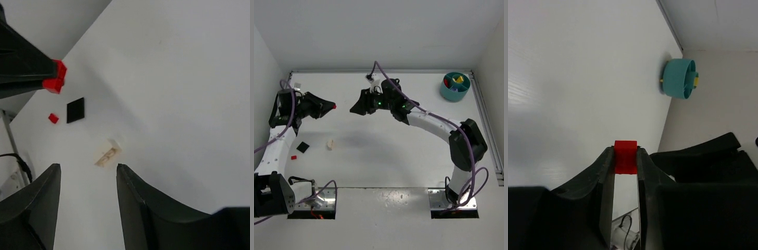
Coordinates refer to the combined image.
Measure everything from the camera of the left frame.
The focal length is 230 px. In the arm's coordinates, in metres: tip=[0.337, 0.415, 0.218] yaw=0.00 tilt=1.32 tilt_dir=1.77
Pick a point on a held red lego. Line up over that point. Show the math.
Held red lego: pixel (55, 82)
Going straight down, the gripper lands at: (190, 202)
Error right in the picture ≈ -0.027 m
Error up in the picture ≈ 0.074 m
Picture right, in the arm's axes = (cos(yaw), sin(yaw)) = (cos(0.00), sin(0.00)) = (1.000, 0.000)
Picture up, in the arm's axes = (-sin(yaw), cos(yaw)) = (0.000, 1.000)
Move = error right × picture right + error up × picture up = -0.027 × (1.000, 0.000) + 0.074 × (0.000, 1.000) = (-0.027, 0.074) m
New position = tip + move = (0.337, 0.415) + (-0.027, 0.074) = (0.310, 0.489) m
Distance to move = √((-0.027)² + 0.074²) = 0.079 m
Lined up already (within 0.02 m)? 0.079 ≥ 0.02, so no
